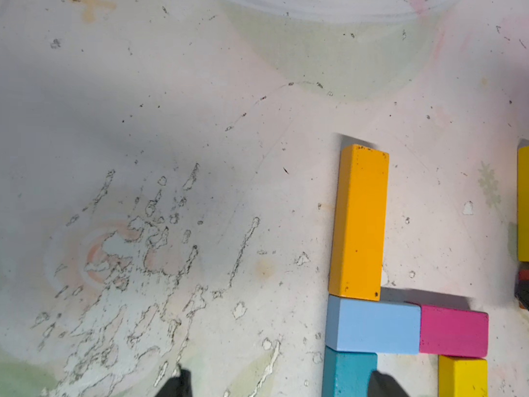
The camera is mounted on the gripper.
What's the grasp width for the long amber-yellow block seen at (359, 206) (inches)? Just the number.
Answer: 1.3
